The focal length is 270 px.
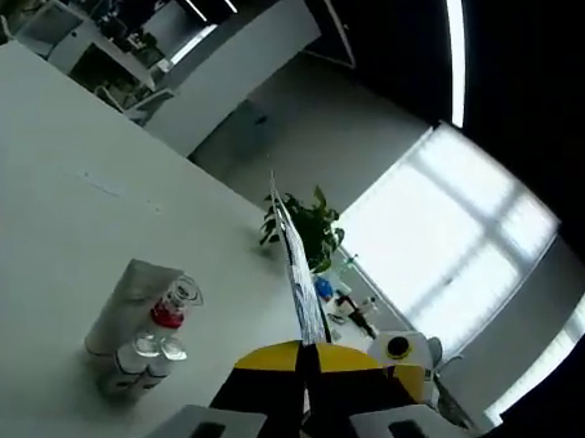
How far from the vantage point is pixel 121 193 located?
570mm

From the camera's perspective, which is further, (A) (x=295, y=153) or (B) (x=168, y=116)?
(A) (x=295, y=153)

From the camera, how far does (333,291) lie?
1.385 m

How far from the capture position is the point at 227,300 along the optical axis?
631 mm

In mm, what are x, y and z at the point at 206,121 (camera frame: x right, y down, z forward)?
(-1002, -1129, 2926)

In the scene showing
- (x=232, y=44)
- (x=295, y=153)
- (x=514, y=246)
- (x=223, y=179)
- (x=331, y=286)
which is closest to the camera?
(x=331, y=286)

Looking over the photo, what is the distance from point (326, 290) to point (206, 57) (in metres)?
2.563

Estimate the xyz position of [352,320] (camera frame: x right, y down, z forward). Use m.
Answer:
(0.336, 0.572, 1.440)

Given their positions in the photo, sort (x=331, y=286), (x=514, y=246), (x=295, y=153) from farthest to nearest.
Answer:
(x=295, y=153) > (x=514, y=246) > (x=331, y=286)

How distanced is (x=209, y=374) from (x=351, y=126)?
305.1cm

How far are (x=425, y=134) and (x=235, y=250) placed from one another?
8.447 ft

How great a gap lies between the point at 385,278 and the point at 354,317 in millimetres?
1058

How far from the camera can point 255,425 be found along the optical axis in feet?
0.184

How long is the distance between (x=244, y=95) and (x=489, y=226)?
2.976m

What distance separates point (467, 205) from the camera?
2.226 metres

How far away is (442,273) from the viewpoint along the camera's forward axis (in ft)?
7.064

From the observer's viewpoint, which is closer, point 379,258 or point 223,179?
point 379,258

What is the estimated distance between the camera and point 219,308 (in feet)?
1.896

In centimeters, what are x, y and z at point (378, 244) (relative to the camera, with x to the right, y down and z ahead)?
(82.0, 24.1, 251.8)

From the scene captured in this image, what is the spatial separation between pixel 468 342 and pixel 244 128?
3690 millimetres

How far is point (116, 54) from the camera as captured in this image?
1.736m

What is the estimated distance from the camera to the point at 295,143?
126.81 inches

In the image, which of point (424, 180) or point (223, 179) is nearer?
point (424, 180)
